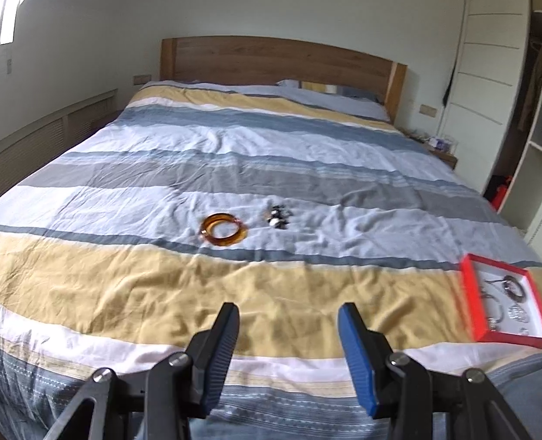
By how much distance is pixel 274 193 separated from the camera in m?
0.61

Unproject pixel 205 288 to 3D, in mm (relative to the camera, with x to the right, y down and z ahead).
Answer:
(-95, 98, 369)

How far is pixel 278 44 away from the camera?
1.63 m

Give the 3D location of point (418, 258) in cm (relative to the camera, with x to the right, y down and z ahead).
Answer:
(29.4, 7.4, 47.0)

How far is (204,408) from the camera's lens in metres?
0.06

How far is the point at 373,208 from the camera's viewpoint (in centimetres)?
61.0

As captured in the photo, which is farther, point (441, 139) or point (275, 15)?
point (441, 139)

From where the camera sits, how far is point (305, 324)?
0.32 m

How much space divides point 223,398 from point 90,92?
213.7 cm

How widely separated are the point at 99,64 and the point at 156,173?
1.69 meters

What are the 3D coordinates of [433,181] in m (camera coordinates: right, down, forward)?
(0.582, -0.150, 0.829)

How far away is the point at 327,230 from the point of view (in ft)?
1.72

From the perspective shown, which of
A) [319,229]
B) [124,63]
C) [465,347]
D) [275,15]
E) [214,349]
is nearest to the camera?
[214,349]

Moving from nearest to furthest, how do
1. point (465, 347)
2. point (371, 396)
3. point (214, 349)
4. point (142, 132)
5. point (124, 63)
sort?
point (371, 396), point (214, 349), point (465, 347), point (142, 132), point (124, 63)

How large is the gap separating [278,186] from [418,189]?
45.4 cm

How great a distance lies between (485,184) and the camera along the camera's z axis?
1376mm

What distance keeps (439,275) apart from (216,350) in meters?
0.49

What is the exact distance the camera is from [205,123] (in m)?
1.08

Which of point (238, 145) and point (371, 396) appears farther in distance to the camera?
point (238, 145)

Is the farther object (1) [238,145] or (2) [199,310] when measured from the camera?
(1) [238,145]

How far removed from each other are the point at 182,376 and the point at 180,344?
25.6 centimetres

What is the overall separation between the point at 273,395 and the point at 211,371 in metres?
0.21

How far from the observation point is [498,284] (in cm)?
41.9
